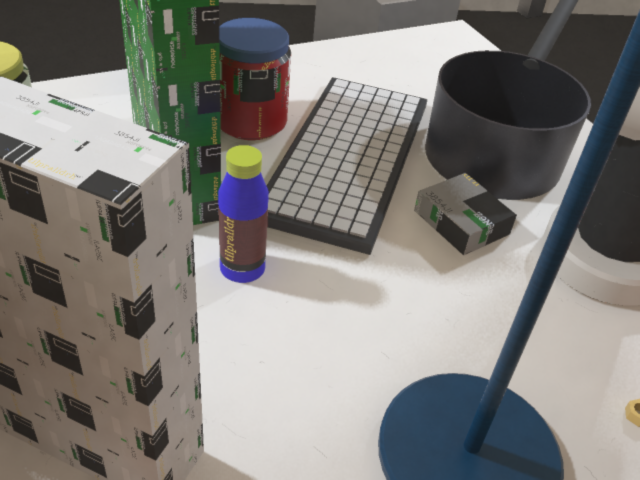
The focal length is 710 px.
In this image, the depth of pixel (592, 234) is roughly 690 millimetres.
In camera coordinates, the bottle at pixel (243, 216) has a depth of 615 millimetres.
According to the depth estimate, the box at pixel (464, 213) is 729 millimetres from the camera.
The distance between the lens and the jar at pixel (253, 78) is 779 millimetres.
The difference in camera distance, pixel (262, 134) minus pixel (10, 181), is 498 millimetres.
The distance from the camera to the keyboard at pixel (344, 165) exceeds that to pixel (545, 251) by 389 millimetres.
